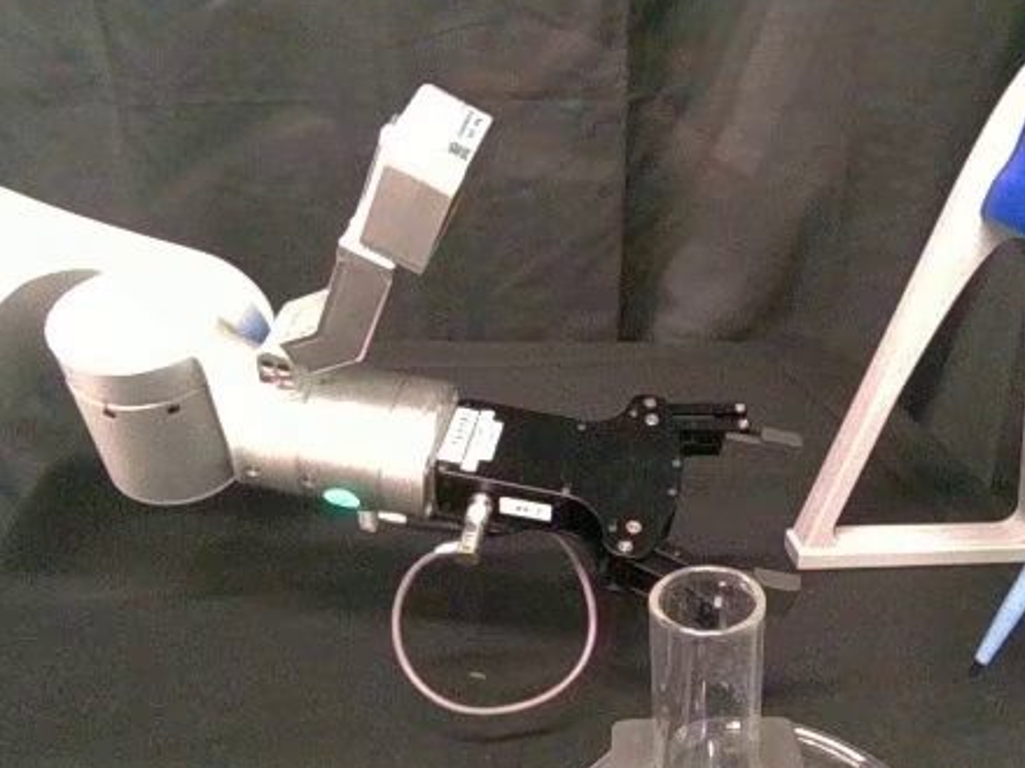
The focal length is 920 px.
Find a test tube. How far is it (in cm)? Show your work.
Position in the image: (708, 706)
Edge pixels: (652, 751), (759, 749)
Size in pixels = sqrt((759 - 652)^2 + (751 - 749)^2) = 107 px
Real size ≈ 1.6 cm
Depth = focal length * real size / size in pixels = 920 * 1.6 / 107 = 13.8 cm
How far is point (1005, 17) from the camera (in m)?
0.725
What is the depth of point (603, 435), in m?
0.384
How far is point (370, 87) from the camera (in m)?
0.682
